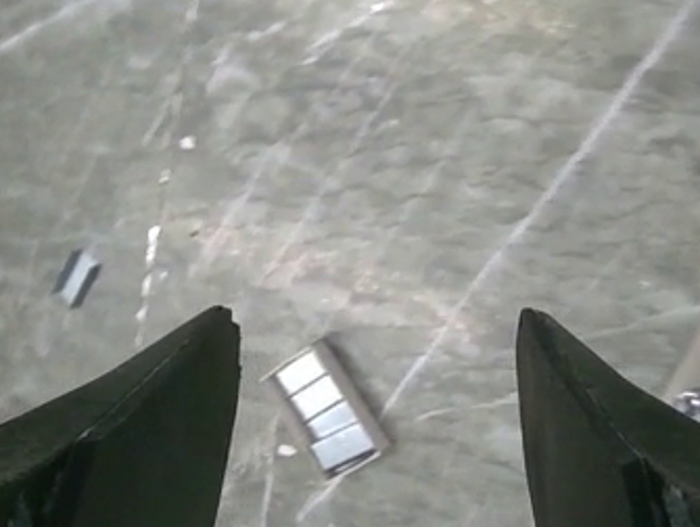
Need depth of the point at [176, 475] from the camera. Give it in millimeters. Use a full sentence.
Looking through the camera, the point at [176, 475] is about 112 mm away.
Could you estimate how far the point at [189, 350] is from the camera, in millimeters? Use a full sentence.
From the lens, the point at [189, 350] is about 120 mm away.
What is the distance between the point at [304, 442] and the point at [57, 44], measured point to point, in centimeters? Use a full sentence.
The point at [57, 44] lies at a distance from the point at [304, 442] of about 21.5 cm.
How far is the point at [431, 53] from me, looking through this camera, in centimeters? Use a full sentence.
The distance from the camera to the point at [431, 53] is 31.6 cm.
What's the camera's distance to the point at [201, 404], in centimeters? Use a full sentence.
The point at [201, 404] has a depth from the camera of 12.5 cm.
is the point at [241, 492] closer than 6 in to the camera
No
